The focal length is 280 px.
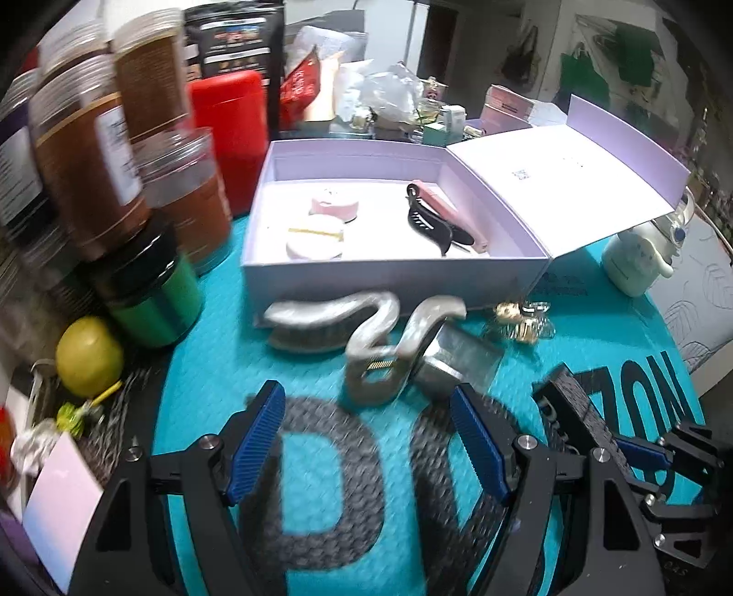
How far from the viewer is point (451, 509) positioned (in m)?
0.12

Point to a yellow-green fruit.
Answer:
[90,355]

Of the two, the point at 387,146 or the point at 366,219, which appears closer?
the point at 366,219

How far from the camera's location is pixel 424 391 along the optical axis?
0.530 feet

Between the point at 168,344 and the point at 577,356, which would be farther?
the point at 577,356

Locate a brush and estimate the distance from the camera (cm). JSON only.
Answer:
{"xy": [316, 323], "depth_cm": 16.0}

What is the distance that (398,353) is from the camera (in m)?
0.15

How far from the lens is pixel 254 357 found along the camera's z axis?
174mm

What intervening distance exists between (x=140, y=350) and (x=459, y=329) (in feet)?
0.75

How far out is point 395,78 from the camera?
1.102 ft

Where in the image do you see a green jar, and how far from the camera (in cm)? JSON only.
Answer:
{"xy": [155, 307], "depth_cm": 14.3}

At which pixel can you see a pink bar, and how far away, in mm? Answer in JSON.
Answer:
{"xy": [453, 212], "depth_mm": 288}

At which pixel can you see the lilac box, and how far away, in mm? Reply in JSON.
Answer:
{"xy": [393, 274], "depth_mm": 170}

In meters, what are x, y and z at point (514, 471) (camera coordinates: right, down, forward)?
(0.043, 0.046, 0.063)

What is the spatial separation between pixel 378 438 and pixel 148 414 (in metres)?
0.15

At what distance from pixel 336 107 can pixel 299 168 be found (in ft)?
0.50

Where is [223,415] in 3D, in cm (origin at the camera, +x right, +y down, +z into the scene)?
(-8.5, 6.3, 14.6)

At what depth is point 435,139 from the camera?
39.4cm

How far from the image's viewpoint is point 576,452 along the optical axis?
0.11m

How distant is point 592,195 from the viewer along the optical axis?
199 mm

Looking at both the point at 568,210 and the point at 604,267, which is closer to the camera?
the point at 568,210

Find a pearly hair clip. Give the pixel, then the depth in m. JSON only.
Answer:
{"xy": [390, 353], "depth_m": 0.149}

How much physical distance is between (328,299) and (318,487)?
113 mm
